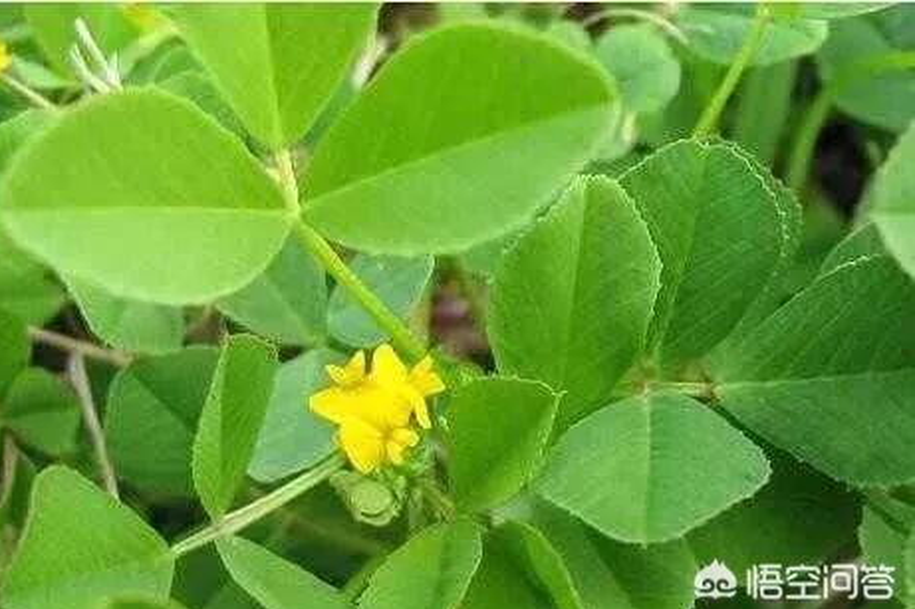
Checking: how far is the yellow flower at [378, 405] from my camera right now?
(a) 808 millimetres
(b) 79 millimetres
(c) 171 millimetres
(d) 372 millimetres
(c)
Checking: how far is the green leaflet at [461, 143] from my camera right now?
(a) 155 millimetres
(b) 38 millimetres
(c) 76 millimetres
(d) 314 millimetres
(a)
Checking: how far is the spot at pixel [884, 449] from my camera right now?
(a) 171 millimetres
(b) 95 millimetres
(a)
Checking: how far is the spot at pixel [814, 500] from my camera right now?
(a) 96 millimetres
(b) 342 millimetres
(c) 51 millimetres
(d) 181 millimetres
(d)
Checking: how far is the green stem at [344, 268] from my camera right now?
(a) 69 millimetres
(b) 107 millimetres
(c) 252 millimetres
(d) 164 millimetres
(d)
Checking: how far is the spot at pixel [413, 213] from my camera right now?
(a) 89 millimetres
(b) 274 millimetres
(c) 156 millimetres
(c)
